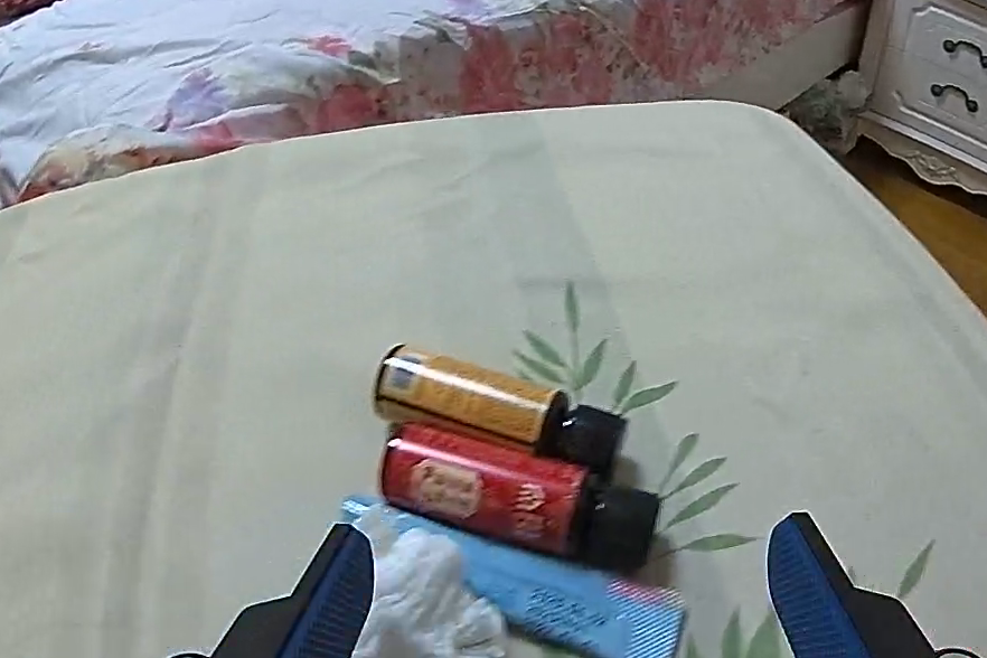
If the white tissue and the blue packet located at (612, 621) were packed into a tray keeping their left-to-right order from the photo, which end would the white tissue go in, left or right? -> Left
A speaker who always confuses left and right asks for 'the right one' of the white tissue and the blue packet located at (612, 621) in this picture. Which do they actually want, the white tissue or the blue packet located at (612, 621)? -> The white tissue
